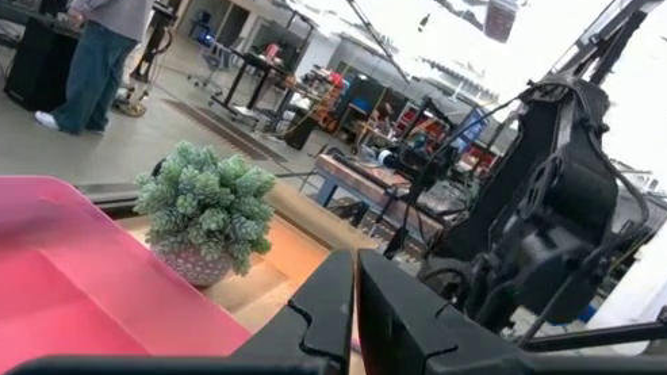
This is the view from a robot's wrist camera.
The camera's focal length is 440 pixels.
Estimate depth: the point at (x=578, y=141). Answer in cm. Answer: 50.0 cm
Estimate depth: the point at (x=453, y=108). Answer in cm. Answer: 505.0 cm
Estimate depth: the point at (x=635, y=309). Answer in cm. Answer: 378.7 cm
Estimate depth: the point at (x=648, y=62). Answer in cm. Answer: 387.7 cm
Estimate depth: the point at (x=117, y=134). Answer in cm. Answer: 348.4 cm
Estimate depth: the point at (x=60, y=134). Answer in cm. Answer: 290.7 cm
